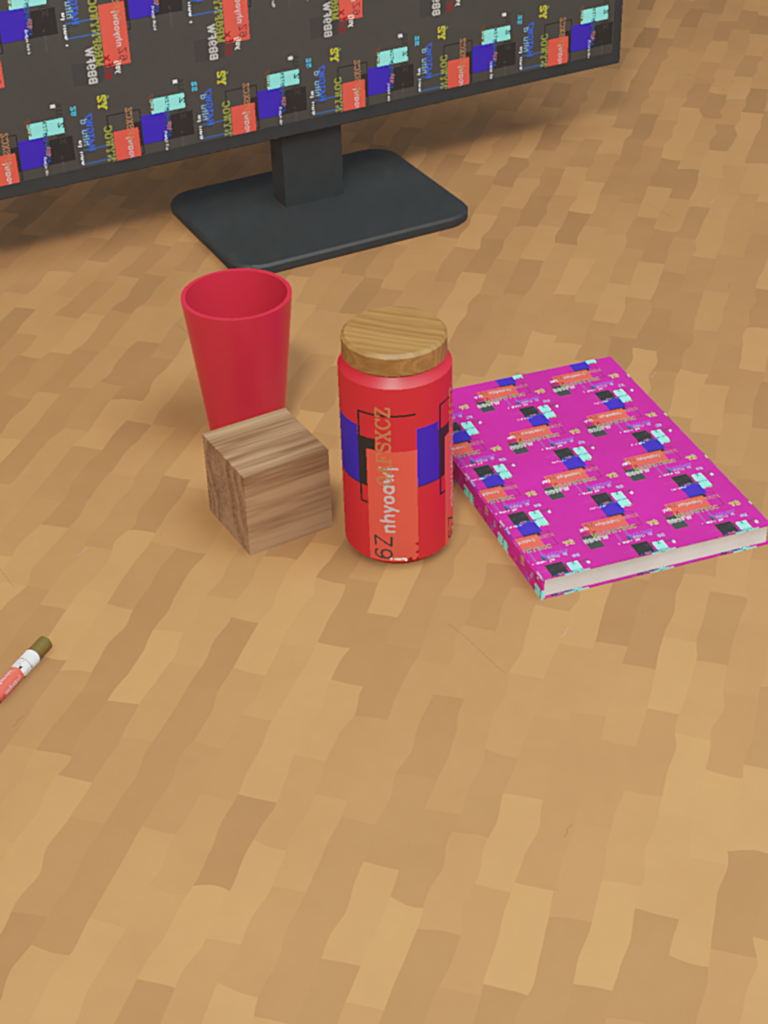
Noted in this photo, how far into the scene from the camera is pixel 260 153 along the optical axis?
1.557 meters

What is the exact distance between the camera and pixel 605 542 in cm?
101.6

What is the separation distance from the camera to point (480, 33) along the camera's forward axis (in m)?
1.425

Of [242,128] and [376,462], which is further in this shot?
[242,128]

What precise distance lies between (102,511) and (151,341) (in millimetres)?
224

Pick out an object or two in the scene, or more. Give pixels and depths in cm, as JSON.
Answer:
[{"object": "monitor", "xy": [277, 89], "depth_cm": 136.2}, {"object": "cup", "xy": [239, 346], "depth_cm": 108.6}]

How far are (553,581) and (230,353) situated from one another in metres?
0.264

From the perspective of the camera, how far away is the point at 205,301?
113.0 centimetres

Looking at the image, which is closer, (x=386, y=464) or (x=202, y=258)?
(x=386, y=464)

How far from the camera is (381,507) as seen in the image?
100.0cm

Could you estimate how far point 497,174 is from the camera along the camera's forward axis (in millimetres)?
1504

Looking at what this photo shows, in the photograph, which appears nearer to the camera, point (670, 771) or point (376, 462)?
point (670, 771)

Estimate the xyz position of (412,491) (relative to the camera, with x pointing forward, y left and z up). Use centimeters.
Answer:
(99.3, -1.7, 1.2)

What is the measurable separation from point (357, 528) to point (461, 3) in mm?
583

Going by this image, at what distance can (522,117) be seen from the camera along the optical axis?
161.2 cm

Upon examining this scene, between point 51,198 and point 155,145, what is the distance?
0.187 meters

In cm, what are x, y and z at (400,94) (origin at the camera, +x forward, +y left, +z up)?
(141.8, -1.4, 35.2)

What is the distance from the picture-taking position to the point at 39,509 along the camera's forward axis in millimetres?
1087
